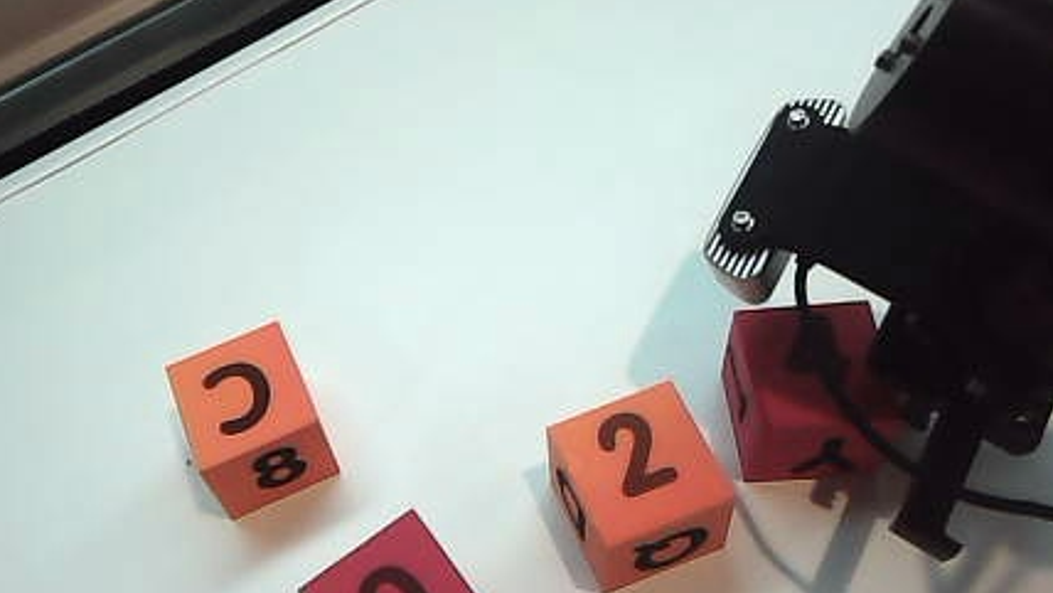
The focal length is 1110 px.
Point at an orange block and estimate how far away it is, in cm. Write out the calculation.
Position in the image: (249, 419)
Edge pixels: (217, 345), (282, 499)
Apparent size = sqrt((282 - 217)^2 + (499 - 345)^2) = 167 px
Real size ≈ 7.0 cm
Distance = focal length * real size / apparent size = 1110 * 7.0 / 167 = 46.5 cm
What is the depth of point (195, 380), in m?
0.449
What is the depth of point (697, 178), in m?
0.532
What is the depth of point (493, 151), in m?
0.560
